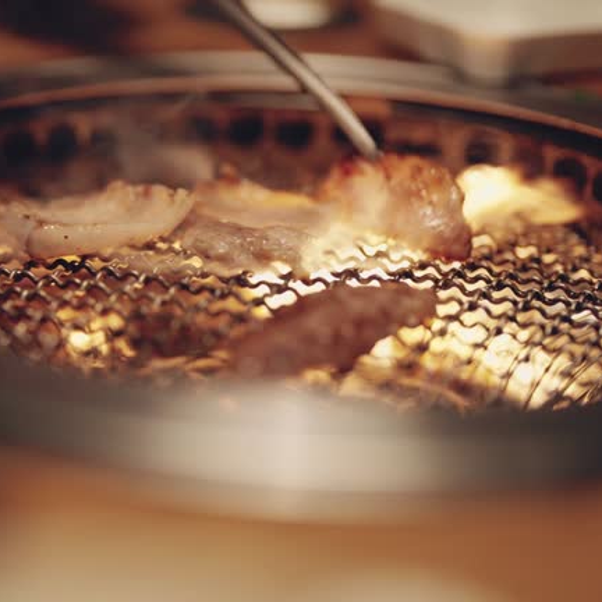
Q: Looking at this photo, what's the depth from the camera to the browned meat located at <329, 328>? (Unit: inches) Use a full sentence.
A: The camera is separated from the browned meat located at <329, 328> by 16.8 in.
